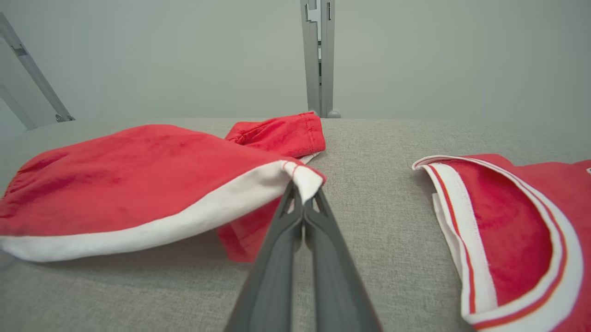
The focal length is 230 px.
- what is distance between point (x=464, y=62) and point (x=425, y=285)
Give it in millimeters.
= 563
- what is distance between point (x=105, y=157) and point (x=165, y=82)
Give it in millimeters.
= 573
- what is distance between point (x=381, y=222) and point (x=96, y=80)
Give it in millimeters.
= 954
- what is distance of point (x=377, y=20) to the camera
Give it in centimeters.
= 49.1
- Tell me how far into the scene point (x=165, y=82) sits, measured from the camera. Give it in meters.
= 0.681
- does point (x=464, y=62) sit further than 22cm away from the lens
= yes
